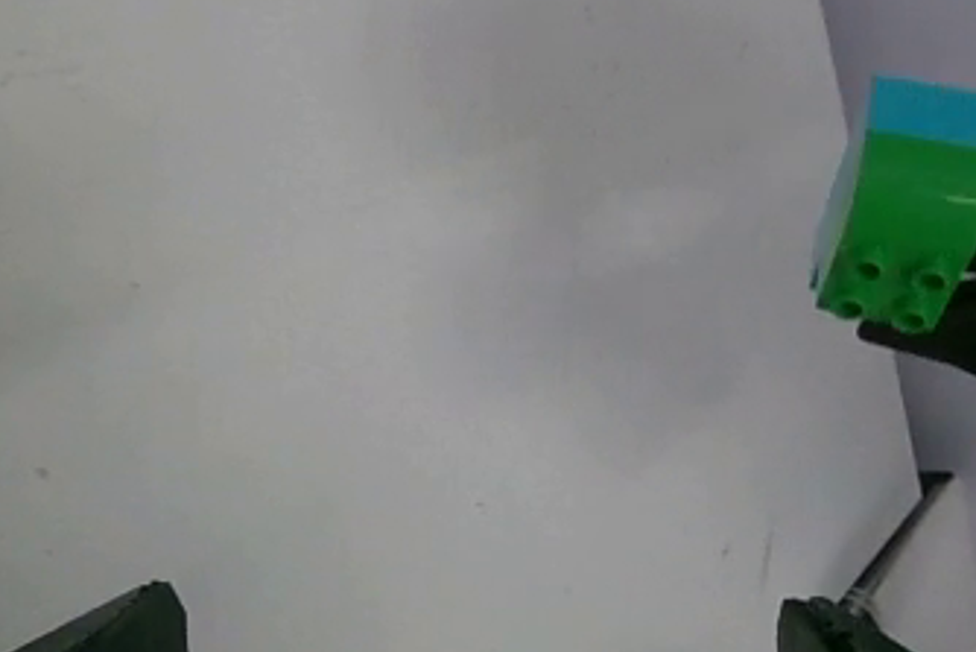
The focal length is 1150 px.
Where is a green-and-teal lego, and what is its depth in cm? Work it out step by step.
Location: (913, 191)
Opposite edges: (879, 321), (938, 85)
Span in pixels = √((938 - 879)² + (321 - 85)²) = 243 px
Physical span ≈ 6.1 cm
Depth = focal length · physical span / span in pixels = 1150 · 6.1 / 243 = 28.9 cm
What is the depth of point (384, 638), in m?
0.420
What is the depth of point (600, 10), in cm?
54.1
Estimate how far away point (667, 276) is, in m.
0.576
